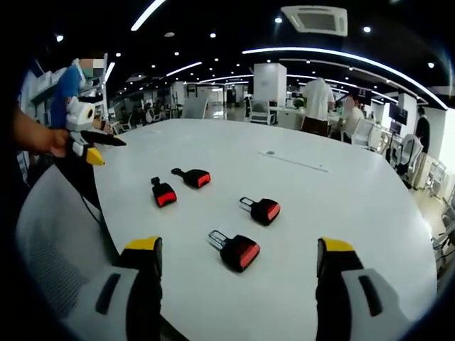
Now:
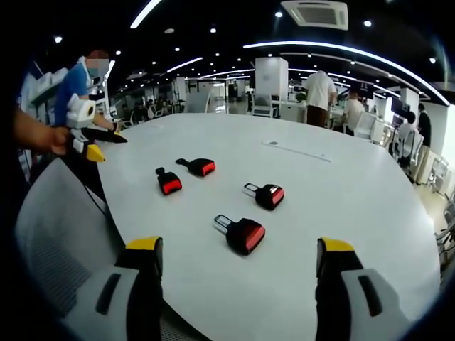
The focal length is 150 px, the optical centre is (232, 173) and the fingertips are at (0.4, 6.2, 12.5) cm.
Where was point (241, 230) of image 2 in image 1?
[235, 248]
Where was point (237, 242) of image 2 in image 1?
[231, 260]
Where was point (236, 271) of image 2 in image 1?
[230, 288]
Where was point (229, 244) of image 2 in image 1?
[224, 260]
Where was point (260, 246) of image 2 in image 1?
[255, 264]
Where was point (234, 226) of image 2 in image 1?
[229, 242]
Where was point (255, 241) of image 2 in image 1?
[249, 258]
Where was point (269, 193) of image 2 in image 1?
[265, 208]
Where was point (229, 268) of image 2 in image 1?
[223, 284]
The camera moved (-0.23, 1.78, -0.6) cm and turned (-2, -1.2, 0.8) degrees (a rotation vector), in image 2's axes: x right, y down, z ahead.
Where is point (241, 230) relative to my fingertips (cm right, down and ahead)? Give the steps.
In image 1: (235, 248)
Lens distortion: too large to triangulate
Estimated depth: about 21.2 cm
Right of the camera: about 1.3 cm
Down from the camera: about 8.5 cm
From the fingertips = (right, down, depth) - fingertips = (1.3, 8.5, 21.2) - (0.4, 6.2, 12.5) = (0.9, 2.3, 8.7) cm
Between the fingers? no
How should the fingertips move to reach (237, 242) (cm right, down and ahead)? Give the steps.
In image 1: (231, 260)
Lens distortion: too large to triangulate
Estimated depth: about 20.3 cm
Right of the camera: about 0.7 cm
Down from the camera: about 10.1 cm
From the fingertips = (right, down, depth) - fingertips = (0.7, 10.1, 20.3) - (0.4, 6.2, 12.5) = (0.3, 3.9, 7.8) cm
Between the fingers? no
